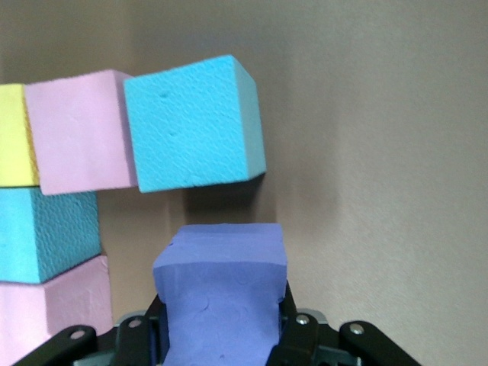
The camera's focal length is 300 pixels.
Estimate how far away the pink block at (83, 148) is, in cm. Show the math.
Actual size: about 6.1 cm
Edge pixels: (76, 76), (87, 190)
Size in the image = sqrt((87 - 76)^2 + (190 - 76)^2) = 115 px
Distance from the camera = focal length * actual size / size in the image = 300 * 6.1 / 115 = 15.9 cm
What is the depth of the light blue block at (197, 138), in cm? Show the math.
Actual size: about 5.8 cm
Edge pixels: (187, 65), (204, 186)
Size in the image = sqrt((204 - 187)^2 + (186 - 65)^2) = 122 px
Distance from the camera = focal length * actual size / size in the image = 300 * 5.8 / 122 = 14.3 cm
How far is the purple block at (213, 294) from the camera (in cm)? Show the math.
Actual size: about 5.4 cm
Edge pixels: (158, 294), (284, 294)
Size in the image = 284 - 158 = 126 px
Distance from the camera = focal length * actual size / size in the image = 300 * 5.4 / 126 = 12.9 cm
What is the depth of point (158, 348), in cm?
12.0
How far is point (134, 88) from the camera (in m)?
0.149
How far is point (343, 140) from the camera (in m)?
0.187
